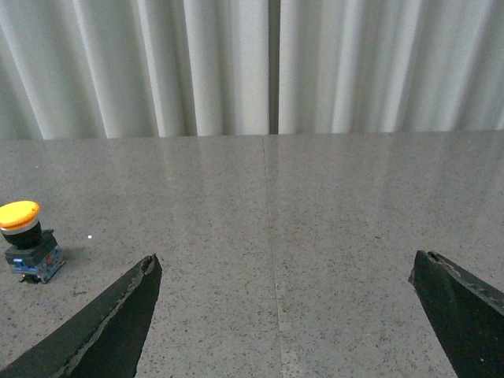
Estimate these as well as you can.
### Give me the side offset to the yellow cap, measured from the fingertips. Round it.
Just about 0.21 metres left.

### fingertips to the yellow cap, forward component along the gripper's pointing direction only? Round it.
0.15 metres forward.

